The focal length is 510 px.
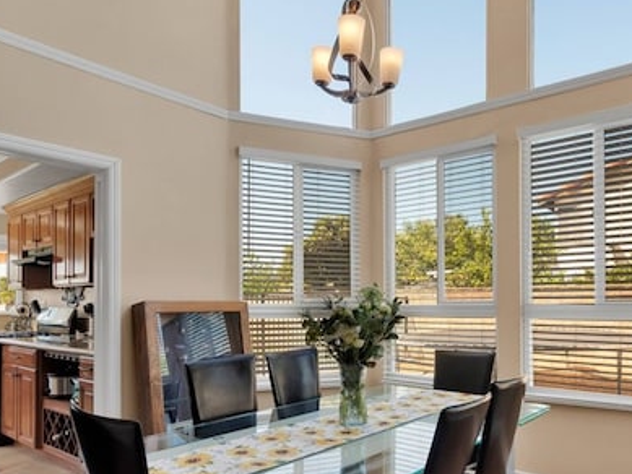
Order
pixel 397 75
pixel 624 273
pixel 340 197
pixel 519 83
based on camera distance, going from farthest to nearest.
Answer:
pixel 340 197, pixel 519 83, pixel 624 273, pixel 397 75

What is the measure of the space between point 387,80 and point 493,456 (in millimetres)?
1829

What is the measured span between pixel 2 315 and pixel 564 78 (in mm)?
7147

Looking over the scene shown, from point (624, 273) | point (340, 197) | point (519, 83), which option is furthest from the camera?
point (340, 197)

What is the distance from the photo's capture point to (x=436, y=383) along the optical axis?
3274mm

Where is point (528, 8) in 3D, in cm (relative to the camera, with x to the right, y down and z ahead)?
(159, -169, 376)

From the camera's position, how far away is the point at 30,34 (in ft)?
10.7

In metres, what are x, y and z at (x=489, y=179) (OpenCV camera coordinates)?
(1.35, -0.44, 3.84)

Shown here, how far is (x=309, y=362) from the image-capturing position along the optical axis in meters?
3.12

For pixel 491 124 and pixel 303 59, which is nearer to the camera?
pixel 491 124

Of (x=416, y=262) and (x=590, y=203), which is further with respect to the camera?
(x=416, y=262)

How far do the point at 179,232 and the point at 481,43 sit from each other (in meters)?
2.78

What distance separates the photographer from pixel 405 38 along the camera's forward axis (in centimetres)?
466

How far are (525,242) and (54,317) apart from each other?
457cm

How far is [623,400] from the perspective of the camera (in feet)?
9.82

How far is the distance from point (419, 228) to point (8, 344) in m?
3.95

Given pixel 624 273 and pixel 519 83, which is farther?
pixel 519 83

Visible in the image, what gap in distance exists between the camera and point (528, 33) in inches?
147

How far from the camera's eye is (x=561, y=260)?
134 inches

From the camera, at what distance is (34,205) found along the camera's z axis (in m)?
5.52

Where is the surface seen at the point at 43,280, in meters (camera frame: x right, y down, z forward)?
(-2.93, 0.49, 5.83)

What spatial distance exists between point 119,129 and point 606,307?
346cm

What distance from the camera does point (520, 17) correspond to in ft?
12.4
